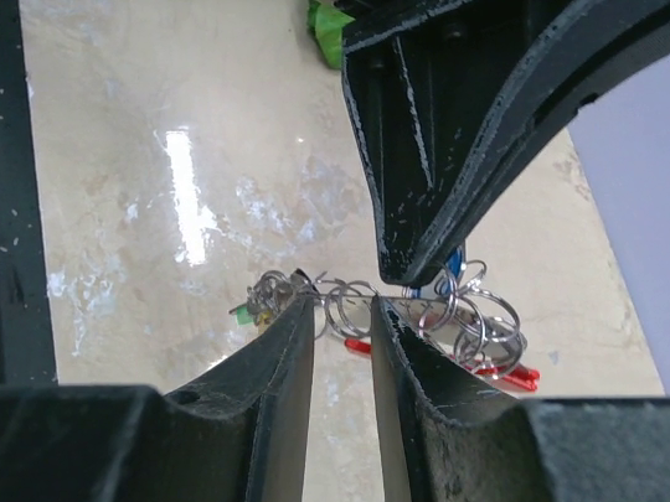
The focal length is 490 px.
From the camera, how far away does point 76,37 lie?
479 millimetres

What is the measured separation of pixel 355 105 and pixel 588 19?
74 millimetres

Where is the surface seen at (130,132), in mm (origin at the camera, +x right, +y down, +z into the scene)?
(-197, -115, 473)

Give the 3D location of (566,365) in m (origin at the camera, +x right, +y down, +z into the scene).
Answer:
(0.287, 0.142, 0.596)

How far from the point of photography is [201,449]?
47 mm

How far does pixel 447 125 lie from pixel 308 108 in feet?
1.432

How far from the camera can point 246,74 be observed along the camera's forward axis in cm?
54.2

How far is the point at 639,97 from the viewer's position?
64.3cm

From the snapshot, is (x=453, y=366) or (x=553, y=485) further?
(x=453, y=366)

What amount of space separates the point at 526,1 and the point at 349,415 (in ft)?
1.373

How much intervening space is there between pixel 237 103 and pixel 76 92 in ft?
0.507

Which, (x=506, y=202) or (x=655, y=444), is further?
(x=506, y=202)

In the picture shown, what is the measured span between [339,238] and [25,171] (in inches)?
11.73

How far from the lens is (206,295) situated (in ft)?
1.491

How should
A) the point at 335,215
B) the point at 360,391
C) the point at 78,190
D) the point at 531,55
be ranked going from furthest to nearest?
the point at 335,215 > the point at 360,391 > the point at 78,190 > the point at 531,55

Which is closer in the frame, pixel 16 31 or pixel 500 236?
pixel 16 31

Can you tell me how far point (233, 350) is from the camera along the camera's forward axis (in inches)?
17.69

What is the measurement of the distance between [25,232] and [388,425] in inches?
16.49

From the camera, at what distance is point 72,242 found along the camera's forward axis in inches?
16.70

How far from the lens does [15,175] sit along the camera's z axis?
1.393 ft

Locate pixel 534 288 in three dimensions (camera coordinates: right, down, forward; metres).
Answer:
(0.253, 0.047, 0.614)

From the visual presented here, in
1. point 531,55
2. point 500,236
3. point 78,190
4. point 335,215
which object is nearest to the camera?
point 531,55

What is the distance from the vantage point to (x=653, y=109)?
2.061 feet
